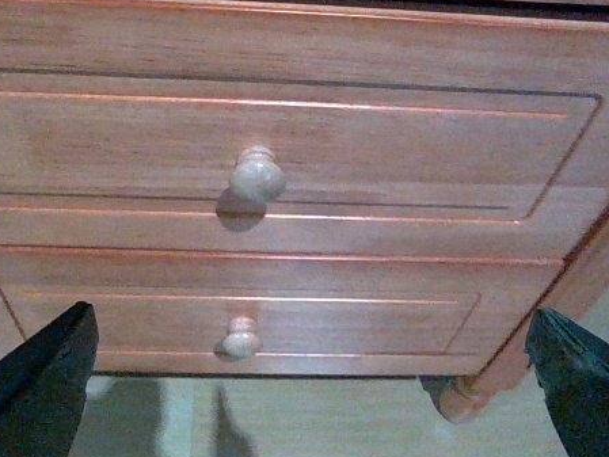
> how far sideways is the round wooden knob seen at 258,181 from the tool tip
(Unit: m)
0.011 meters left
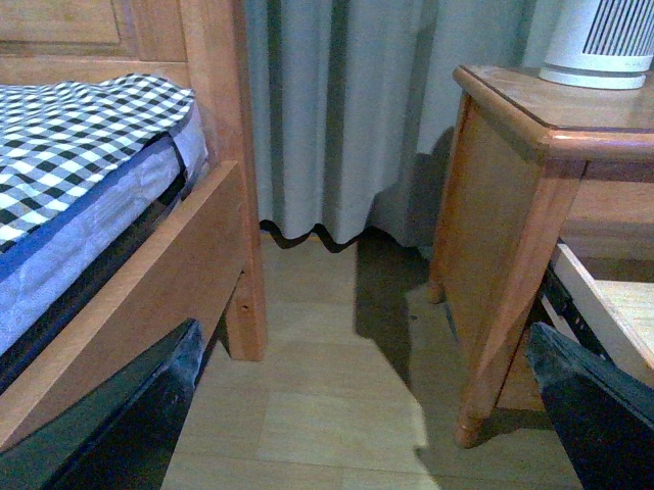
> how far sideways is the checked cover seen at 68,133 from the tool tip
(Unit: m)
0.215 meters left
